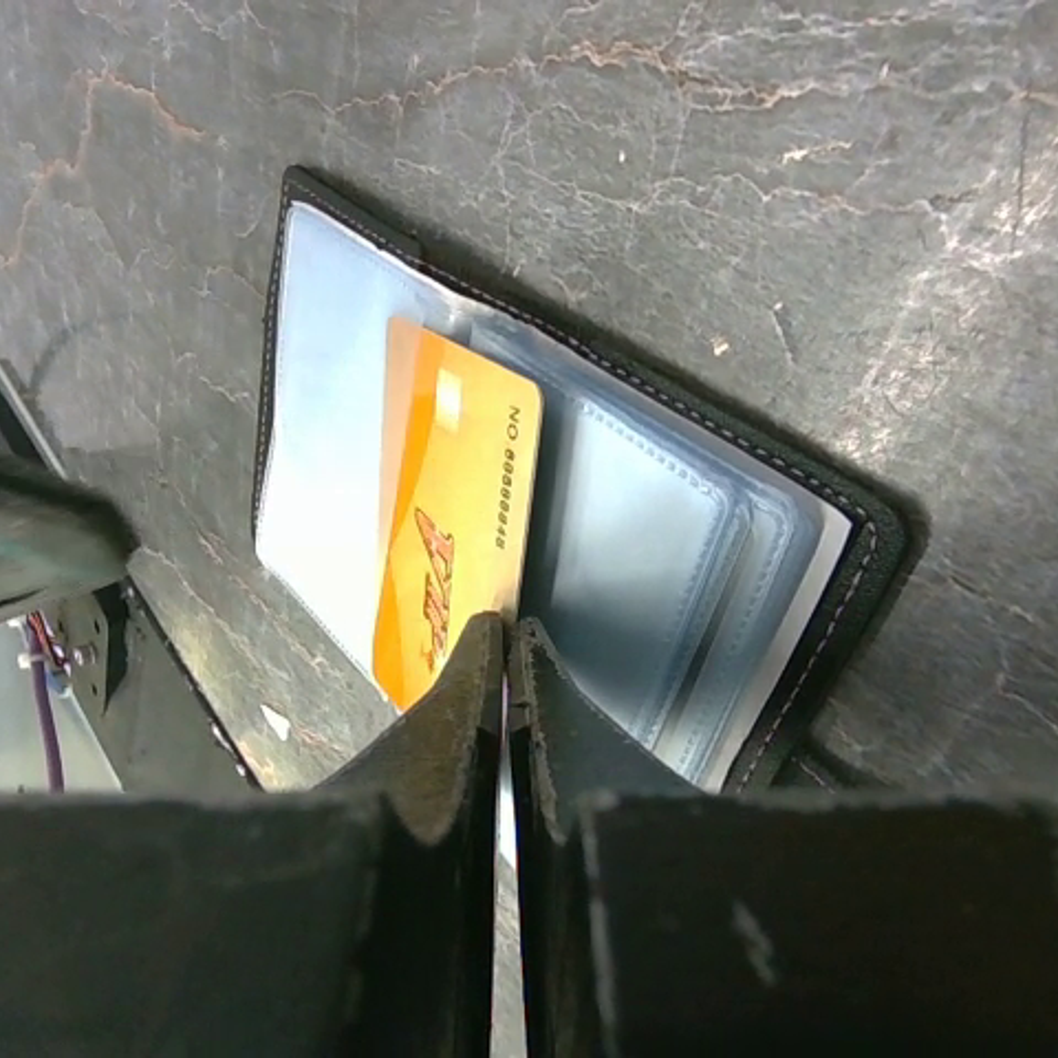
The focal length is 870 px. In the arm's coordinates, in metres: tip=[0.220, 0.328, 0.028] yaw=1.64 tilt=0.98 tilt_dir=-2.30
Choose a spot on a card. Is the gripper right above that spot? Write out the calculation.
Card: at (459, 413)
Spot straight below the gripper: (574, 609)
Gap right in the picture ≈ -0.015 m
Gap up in the picture ≈ 0.036 m
Picture right, in the arm's axes = (cos(yaw), sin(yaw)) = (cos(1.64), sin(1.64)) = (-0.069, 0.998)
Picture up, in the arm's axes = (-sin(yaw), cos(yaw)) = (-0.998, -0.069)
Move = gap right × picture right + gap up × picture up = -0.015 × (-0.069, 0.998) + 0.036 × (-0.998, -0.069) = (-0.035, -0.017) m
New position = tip + move = (0.220, 0.328) + (-0.035, -0.017) = (0.185, 0.311) m
Distance to move = √((-0.035)² + (-0.017)²) = 0.039 m
Lined up (within 0.02 m)? 0.039 ≥ 0.02, so no
